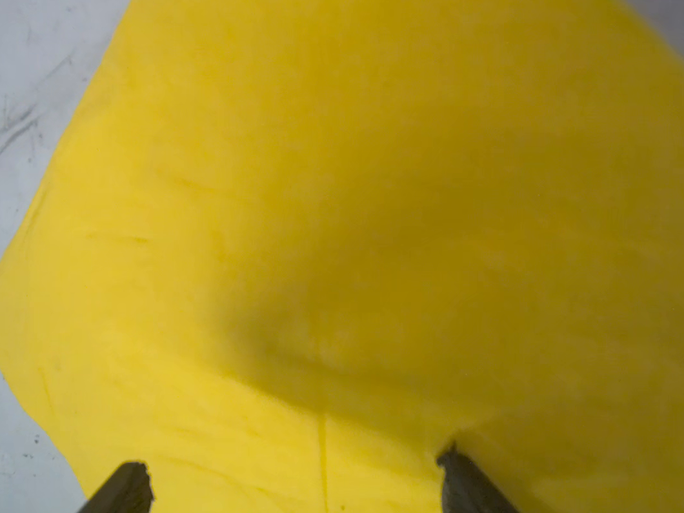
Operator: What's the depth to the paper napkin at (415,159) in cm? No need to be exact. Just the number.
Robot: 8
Operator: Please determine how far apart the paper napkin at (415,159) and the surface at (195,222) are. (in cm) No need to be exact. Just the number.
Robot: 6
Operator: Depth reading at the surface at (281,15) in cm? No need to be exact. Just the number.
Robot: 9
Operator: Estimate, in the real 3D scene, the distance from the surface at (373,151) to the surface at (84,230). (in cm) No need to be exact. Just the number.
Robot: 9
Operator: Camera-to-surface at (544,236) range in cm? No need to be exact. Just the number.
Robot: 8
